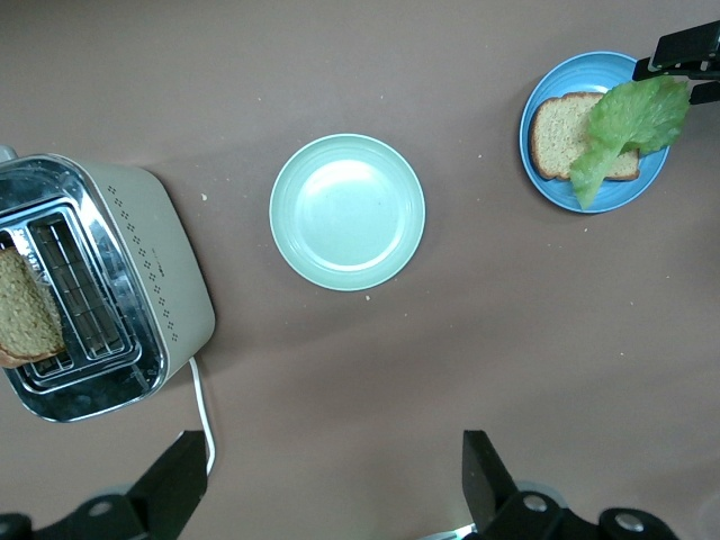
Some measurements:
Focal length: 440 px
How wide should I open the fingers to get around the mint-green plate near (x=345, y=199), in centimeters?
19.7 cm
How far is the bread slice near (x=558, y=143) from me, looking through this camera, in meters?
0.553 m
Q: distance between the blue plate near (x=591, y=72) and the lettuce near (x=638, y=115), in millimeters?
84 mm
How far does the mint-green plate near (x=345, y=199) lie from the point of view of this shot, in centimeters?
57.0 cm
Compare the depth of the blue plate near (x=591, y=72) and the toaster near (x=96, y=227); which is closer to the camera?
The toaster
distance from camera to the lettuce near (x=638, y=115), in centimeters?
51.9 cm
